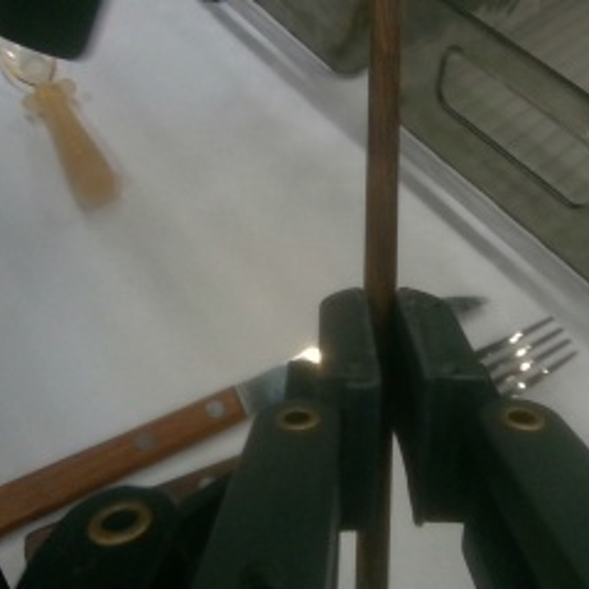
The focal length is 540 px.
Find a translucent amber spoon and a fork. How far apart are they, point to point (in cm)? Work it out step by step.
Translucent amber spoon: pixel (28, 67), depth ≈ 29.0 cm
Fork: pixel (526, 354), depth ≈ 21.6 cm
Offset in the image plane ≈ 28.7 cm
Depth offset = 29.0 - 21.6 = 7.4 cm
Distance = sqrt(offset in the image plane^2 + depth offset^2) = sqrt(28.7^2 + 7.4^2) = 29.6 cm
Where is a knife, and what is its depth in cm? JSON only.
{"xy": [33, 496], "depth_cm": 18.0}
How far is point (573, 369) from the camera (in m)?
0.21
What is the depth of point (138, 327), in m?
0.22
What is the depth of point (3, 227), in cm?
24.3
